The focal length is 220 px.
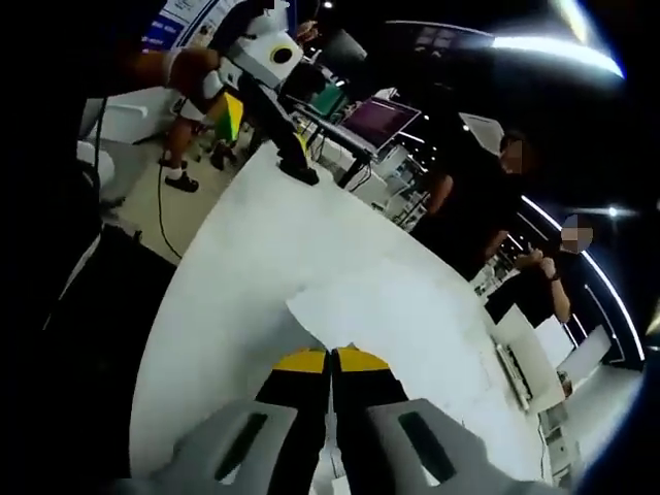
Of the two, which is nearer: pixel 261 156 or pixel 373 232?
pixel 261 156

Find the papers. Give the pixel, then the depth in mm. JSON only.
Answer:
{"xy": [413, 309], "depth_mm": 334}

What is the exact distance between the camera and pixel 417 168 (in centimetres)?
447.6

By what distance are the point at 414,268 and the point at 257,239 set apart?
0.403m

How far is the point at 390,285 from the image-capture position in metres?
0.350

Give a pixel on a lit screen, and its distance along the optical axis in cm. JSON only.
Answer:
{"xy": [376, 111], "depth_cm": 75.4}

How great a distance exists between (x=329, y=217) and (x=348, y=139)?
35.9 cm

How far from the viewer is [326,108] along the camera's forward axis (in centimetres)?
134.2

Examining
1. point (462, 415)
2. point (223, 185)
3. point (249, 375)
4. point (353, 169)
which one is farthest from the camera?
point (223, 185)

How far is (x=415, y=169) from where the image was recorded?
4.498m

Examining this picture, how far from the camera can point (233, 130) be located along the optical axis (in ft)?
0.412

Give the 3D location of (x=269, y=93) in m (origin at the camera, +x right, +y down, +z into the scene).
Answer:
(-0.074, -0.192, 0.206)

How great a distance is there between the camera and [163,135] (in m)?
1.513

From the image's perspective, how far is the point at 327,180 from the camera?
59.7cm

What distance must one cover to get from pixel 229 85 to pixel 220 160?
213.4 cm

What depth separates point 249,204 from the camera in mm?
268

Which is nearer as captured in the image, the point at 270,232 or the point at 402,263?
the point at 270,232

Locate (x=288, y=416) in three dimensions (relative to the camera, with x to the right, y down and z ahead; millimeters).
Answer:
(-12, 49, 49)

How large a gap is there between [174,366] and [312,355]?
8.6cm
